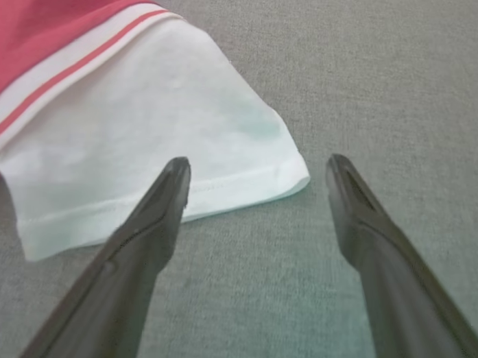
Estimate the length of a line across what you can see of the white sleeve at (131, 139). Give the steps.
True size ≈ 11.8 cm
Endpoints: (7, 183), (258, 96)
Size in the image = sqrt((258 - 7)^2 + (183 - 96)^2) = 266 px
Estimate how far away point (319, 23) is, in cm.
25.0
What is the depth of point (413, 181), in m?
0.18
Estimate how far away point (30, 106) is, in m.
0.14
